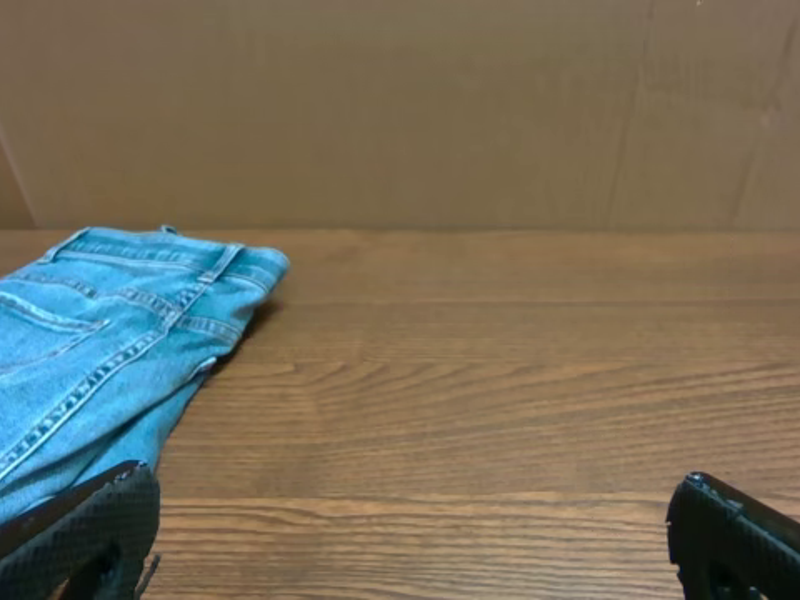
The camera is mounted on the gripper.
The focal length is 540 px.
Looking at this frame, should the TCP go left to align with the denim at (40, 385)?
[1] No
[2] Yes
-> 2
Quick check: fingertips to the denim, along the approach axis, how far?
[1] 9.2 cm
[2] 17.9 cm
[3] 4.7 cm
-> 2
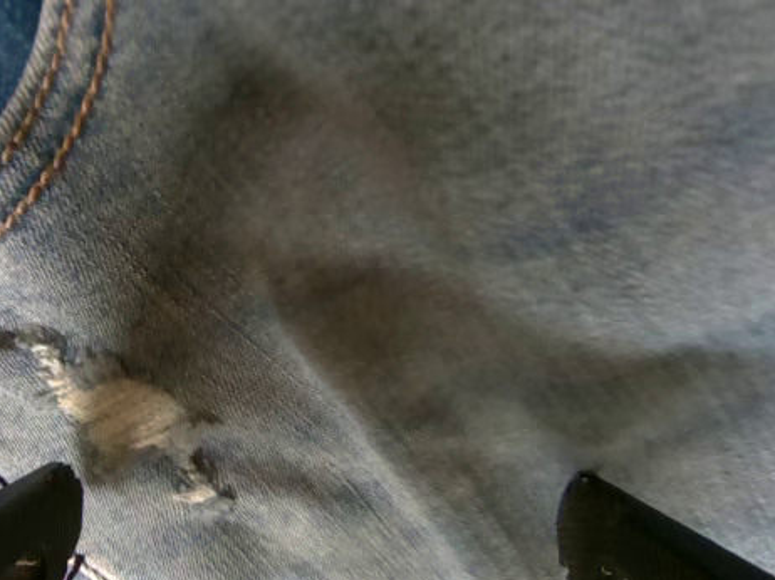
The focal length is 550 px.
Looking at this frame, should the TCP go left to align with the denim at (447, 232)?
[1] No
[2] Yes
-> 1
